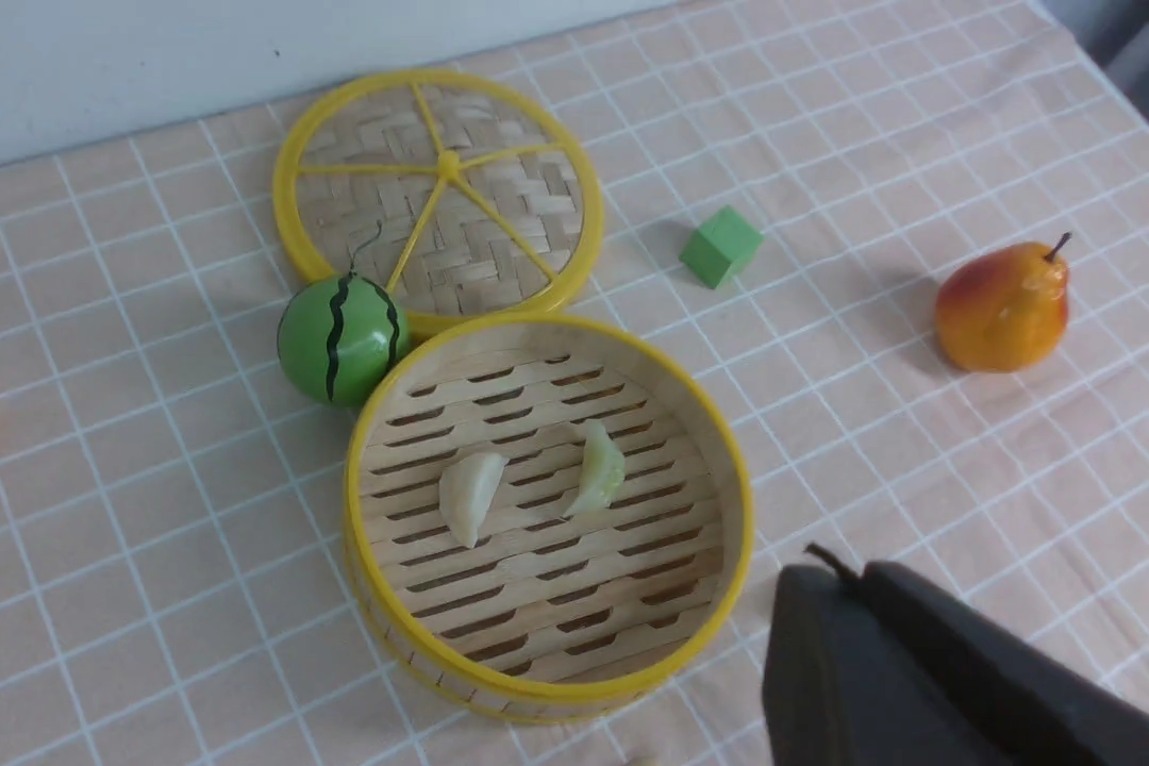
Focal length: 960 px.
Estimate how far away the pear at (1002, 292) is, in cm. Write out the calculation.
Real size: about 8.0 cm
Endpoints: (1002, 248), (1002, 372)
Size in the image = 372 - 248 = 124 px
Distance from the camera = focal length * real size / size in the image = 960 * 8.0 / 124 = 61.9 cm
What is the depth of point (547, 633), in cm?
50.7
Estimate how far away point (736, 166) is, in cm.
72.3
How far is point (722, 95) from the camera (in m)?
0.747
